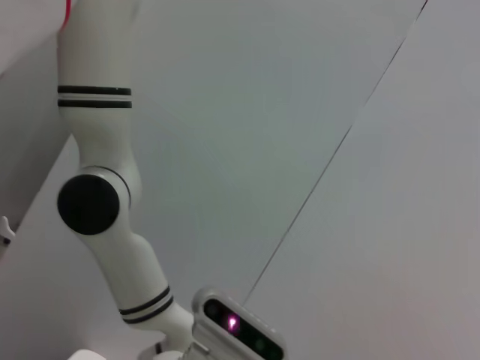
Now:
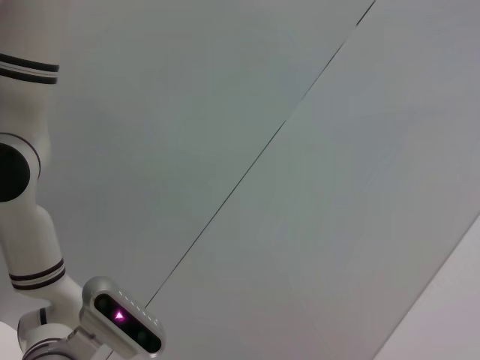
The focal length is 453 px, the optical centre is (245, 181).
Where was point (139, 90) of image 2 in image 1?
[213, 107]
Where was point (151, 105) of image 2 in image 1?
[226, 120]
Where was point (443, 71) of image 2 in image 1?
out of view
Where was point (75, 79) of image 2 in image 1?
[151, 106]
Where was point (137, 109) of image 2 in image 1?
[213, 126]
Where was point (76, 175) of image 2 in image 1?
[163, 199]
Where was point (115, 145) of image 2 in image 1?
[197, 165]
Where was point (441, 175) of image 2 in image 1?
out of view
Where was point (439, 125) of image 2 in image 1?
out of view
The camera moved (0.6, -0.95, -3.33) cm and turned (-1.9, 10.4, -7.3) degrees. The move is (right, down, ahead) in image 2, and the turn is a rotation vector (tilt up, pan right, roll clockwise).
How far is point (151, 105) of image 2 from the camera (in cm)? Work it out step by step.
Match in image 1: (226, 120)
Lens distortion: small
Corrected for the turn = (226, 120) rotated by (1.9, -10.4, 7.3) degrees = (151, 96)
Disparity in y = 96 - 105 = -9 px, too small to triangulate
Depth ≈ 74.5 cm
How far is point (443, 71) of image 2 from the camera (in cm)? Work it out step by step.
Match in image 1: out of view, so can't triangulate
Depth ≈ 79.7 cm
